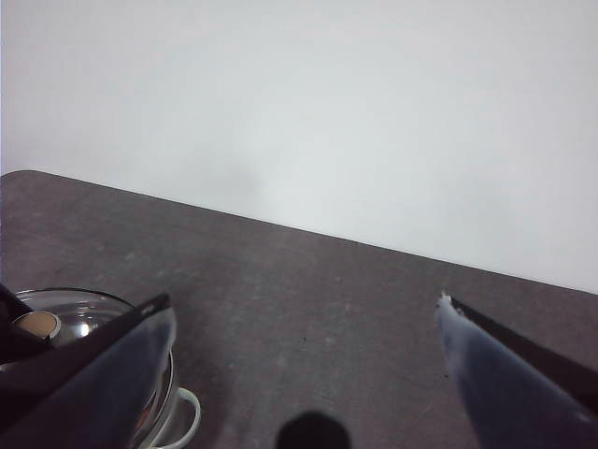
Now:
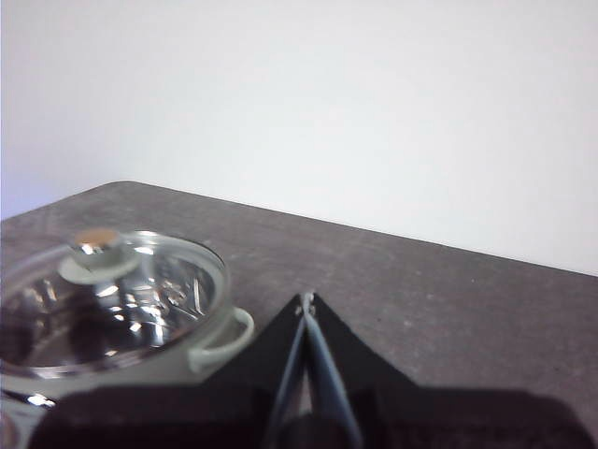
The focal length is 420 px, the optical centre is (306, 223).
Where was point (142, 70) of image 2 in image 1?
[31, 55]
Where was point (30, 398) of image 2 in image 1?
out of view
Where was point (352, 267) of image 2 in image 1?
[278, 278]
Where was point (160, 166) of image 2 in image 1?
[64, 156]
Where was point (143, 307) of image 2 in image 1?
hidden
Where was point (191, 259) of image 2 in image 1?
hidden
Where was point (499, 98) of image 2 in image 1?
[411, 121]
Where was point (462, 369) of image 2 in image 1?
[374, 384]
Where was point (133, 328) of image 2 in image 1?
hidden
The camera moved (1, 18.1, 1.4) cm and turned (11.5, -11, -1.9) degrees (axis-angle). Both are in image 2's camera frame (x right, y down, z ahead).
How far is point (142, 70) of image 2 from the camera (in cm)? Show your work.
Same point in image 1: (31, 55)
Lens distortion: small
Without the rotation = (31, 55) rotated by (-11.5, 11, 1.9) degrees = (149, 151)
Shift in y = 151 - 70 = 81 px
Pixels from centre = 151 - 223 = -72 px
Depth = (focal length · move down - pixels from centre · move ahead) / shift = (420 · 18.1 - (-72) · 1.4) / 81 = (7602 - (-100.8)) / 81 = 7702.8 / 81 = 95.1 cm
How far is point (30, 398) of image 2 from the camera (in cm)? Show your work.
Same point in image 1: out of view, so can't triangulate
Estimated depth ≈ 32.2 cm
